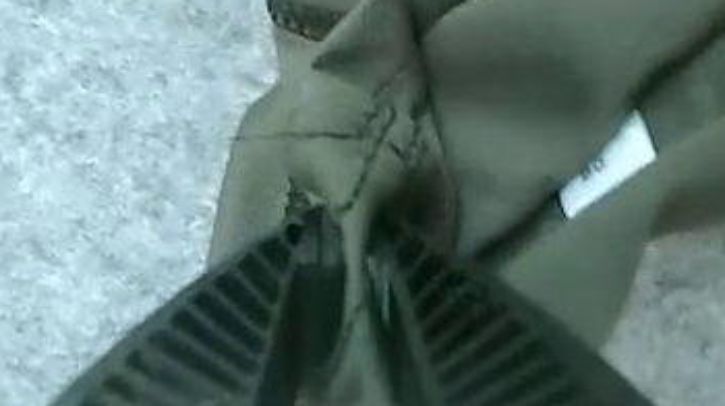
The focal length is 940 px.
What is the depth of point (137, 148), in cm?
16.0
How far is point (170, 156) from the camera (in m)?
0.161
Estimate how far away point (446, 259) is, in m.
0.115
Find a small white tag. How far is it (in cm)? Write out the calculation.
Location: (605, 166)
Edge pixels: (567, 219), (647, 132)
Apparent size = √((647 - 567)² + (219 - 132)²) = 118 px
Actual size ≈ 1.8 cm
Distance = focal length · actual size / apparent size = 940 · 1.8 / 118 = 14.3 cm
